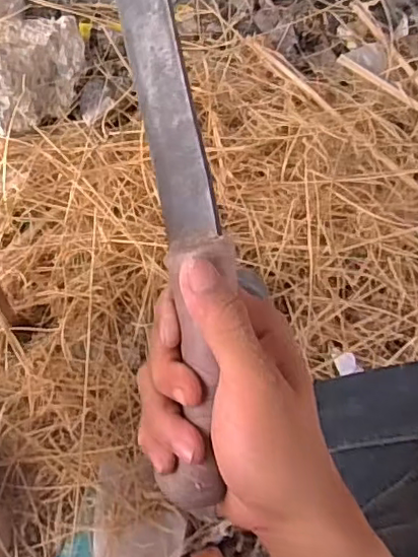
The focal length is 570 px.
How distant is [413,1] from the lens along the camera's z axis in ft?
3.83

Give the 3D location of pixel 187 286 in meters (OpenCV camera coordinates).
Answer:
(-0.011, 0.002, 0.264)

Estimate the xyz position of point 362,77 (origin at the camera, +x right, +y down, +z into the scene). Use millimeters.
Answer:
(282, -381, 1072)

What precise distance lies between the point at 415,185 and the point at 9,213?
677 millimetres

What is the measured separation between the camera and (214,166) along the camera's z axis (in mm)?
949

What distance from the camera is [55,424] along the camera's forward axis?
31.04 inches

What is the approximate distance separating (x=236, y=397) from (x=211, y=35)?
38.32 inches

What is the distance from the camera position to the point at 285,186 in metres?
0.96

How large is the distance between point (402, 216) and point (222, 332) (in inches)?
31.19

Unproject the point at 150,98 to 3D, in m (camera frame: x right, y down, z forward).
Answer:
(-0.031, -0.096, 0.289)

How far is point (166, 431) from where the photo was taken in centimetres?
28.7

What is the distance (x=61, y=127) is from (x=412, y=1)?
0.77 m

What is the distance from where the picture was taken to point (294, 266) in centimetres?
93.2

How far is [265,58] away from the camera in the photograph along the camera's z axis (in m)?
1.07

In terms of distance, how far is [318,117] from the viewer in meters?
1.02

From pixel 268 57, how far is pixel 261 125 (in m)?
0.16

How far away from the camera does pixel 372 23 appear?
112.6cm
